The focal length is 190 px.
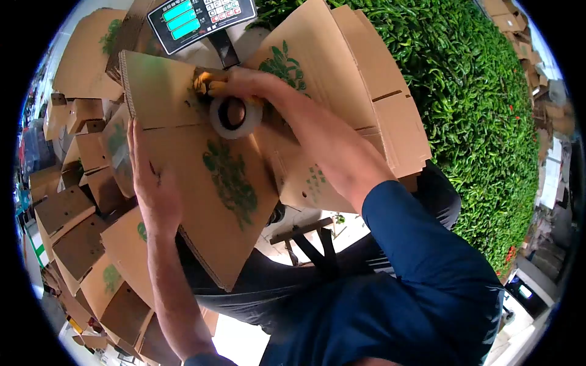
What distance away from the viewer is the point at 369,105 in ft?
0.91

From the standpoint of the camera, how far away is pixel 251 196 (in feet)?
1.47

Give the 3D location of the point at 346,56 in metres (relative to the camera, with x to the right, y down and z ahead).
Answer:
(0.080, -0.217, 0.252)

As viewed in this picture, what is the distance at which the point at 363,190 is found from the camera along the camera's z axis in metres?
0.27

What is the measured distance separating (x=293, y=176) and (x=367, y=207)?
0.30m

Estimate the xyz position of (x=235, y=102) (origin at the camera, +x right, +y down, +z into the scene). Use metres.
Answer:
(-0.145, -0.191, 0.387)

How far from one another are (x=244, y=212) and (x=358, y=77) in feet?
1.15

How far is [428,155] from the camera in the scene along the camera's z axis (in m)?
0.41

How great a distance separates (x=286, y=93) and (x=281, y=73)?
0.13 meters

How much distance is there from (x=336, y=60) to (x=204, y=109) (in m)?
0.29

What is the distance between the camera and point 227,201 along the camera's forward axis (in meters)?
0.35

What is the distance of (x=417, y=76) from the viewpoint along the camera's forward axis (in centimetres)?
53.5

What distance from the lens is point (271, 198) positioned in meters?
0.57

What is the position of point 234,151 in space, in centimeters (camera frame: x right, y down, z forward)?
(-15.2, -8.0, 42.5)

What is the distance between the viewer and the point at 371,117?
284 millimetres

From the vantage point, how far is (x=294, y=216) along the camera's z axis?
75.6 centimetres
